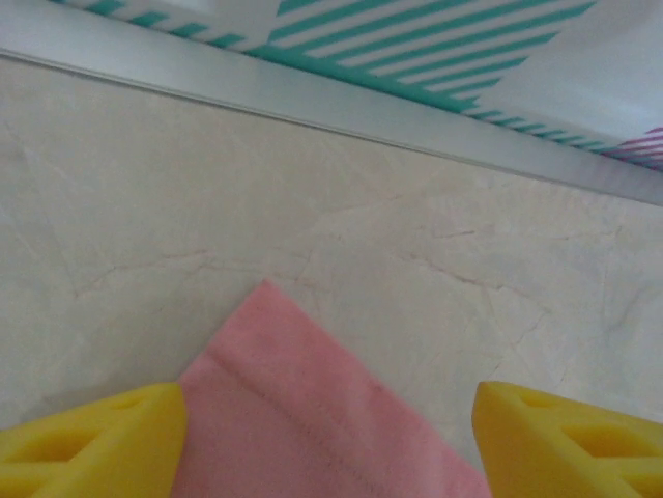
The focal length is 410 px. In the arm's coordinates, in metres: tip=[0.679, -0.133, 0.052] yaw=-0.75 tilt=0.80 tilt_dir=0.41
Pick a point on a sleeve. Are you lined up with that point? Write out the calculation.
Sleeve: at (295, 394)
Where the gripper would land, going straight down: (301, 398)
Gap right in the image ≈ -0.001 m
Gap up in the image ≈ 0.001 m
Image right, in the arm's axes = (cos(yaw), sin(yaw)) = (cos(-0.75), sin(-0.75)) = (0.732, -0.682)
Image up, in the arm's axes = (-sin(yaw), cos(yaw)) = (0.682, 0.732)
Move = gap right × image right + gap up × image up = -0.001 × (0.732, -0.682) + 0.001 × (0.682, 0.732) = (0.000, 0.001) m
New position = tip + move = (0.679, -0.133) + (0.000, 0.001) = (0.679, -0.132) m
Length of the move = √(0.000² + 0.001²) = 0.001 m
Lined up (within 0.02 m)? 0.001 < 0.02, so yes
